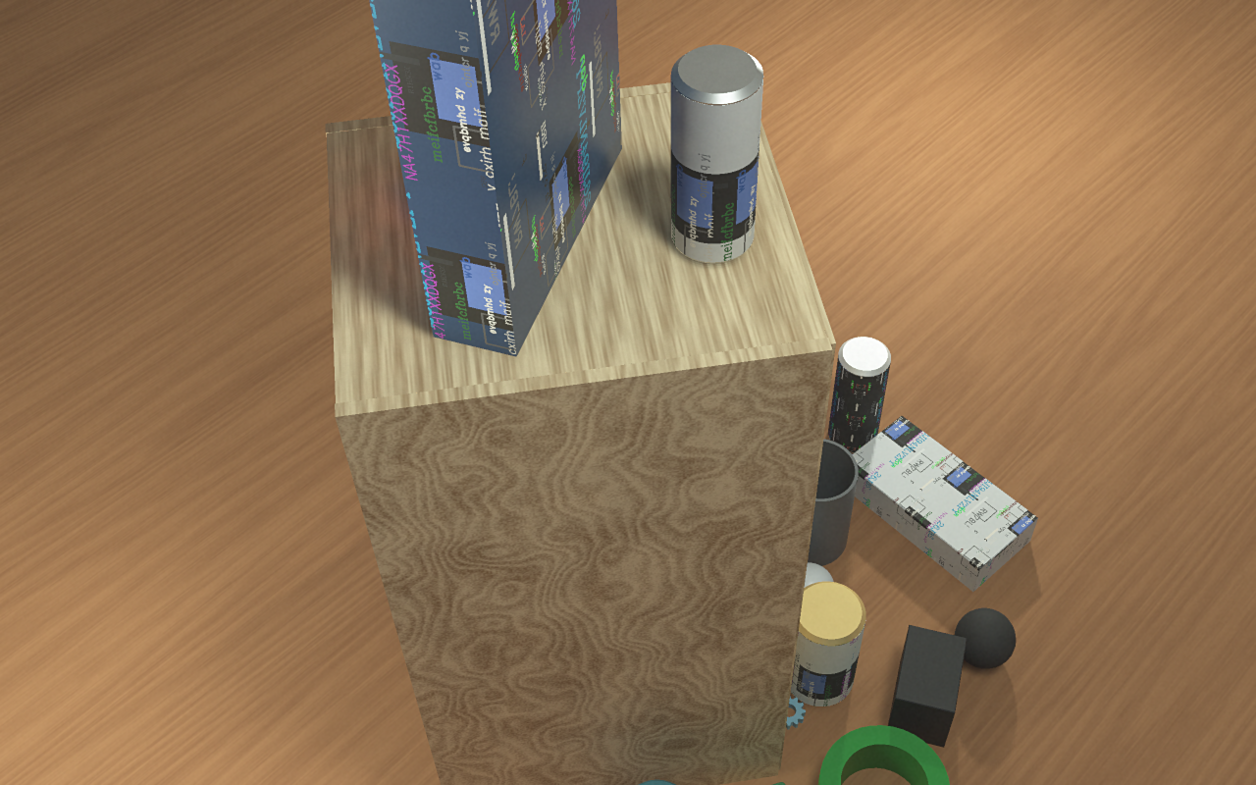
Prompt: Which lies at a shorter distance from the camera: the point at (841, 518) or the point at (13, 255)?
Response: The point at (841, 518).

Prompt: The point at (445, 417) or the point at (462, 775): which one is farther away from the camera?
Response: The point at (462, 775).

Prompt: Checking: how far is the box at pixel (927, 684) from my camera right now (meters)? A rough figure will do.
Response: 1.3 m.

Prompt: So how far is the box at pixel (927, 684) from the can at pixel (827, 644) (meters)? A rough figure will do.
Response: 0.1 m.

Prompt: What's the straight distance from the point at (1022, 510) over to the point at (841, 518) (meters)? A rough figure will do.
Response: 0.2 m.

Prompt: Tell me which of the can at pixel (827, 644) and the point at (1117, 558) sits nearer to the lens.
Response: The can at pixel (827, 644).

